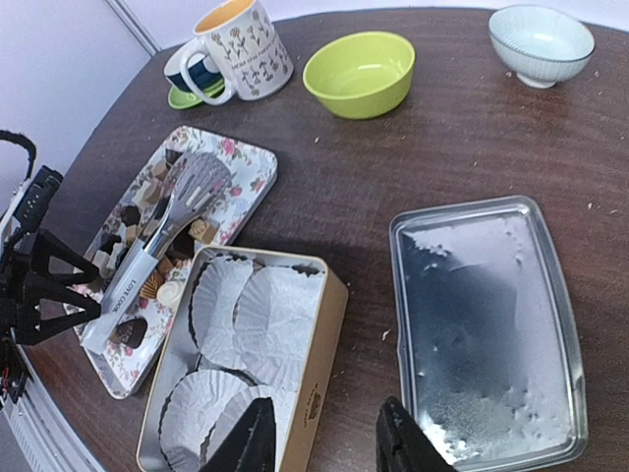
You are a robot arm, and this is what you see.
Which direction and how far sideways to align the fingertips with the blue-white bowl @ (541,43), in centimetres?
23.7 centimetres right
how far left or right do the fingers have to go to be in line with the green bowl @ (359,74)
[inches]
1.6 inches right
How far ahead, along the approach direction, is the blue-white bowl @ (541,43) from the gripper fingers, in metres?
0.262 metres
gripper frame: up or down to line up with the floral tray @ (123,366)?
down
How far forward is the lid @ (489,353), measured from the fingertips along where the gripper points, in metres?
0.083 metres
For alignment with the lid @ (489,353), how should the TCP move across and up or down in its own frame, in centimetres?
11.2 centimetres right and 6.3 centimetres down
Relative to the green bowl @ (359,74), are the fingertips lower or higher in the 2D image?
lower
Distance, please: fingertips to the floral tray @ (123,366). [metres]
0.294 metres
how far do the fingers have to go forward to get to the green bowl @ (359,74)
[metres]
0.322 metres
